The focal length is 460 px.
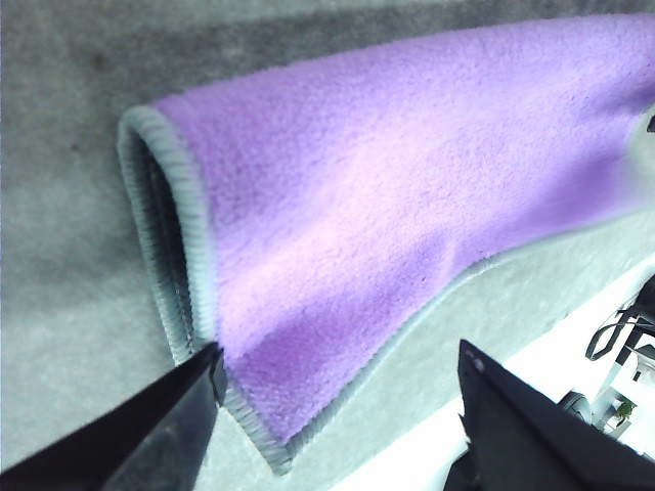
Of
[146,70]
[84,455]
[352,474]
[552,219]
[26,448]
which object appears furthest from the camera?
[352,474]

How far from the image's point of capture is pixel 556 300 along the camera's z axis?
0.363 metres

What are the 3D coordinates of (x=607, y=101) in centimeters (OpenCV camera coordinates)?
(11.8, -6.3, 20.6)

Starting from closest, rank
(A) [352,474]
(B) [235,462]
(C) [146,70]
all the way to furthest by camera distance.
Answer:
(C) [146,70], (B) [235,462], (A) [352,474]

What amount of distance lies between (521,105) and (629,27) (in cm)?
6.3

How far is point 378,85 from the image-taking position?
118 millimetres

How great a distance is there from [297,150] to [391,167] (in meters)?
0.042

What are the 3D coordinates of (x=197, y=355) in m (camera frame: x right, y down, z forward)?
(-0.035, 0.027, 0.113)

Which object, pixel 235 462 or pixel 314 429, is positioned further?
pixel 235 462

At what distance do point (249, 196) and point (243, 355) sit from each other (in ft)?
0.174

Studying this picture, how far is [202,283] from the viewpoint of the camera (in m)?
0.108

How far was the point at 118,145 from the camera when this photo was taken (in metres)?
0.104

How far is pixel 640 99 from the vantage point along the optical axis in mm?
224

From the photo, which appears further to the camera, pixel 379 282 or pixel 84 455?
pixel 379 282

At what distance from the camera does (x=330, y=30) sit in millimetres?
124

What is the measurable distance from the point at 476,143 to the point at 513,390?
99mm

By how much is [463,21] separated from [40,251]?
138 mm

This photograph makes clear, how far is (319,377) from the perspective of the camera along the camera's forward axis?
0.158 m

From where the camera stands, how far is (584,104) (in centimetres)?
19.8

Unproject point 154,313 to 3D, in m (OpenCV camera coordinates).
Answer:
(-0.054, 0.020, 0.136)

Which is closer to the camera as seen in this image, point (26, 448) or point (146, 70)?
point (146, 70)

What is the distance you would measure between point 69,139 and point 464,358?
0.103 metres

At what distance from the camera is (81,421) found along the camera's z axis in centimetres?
14.1
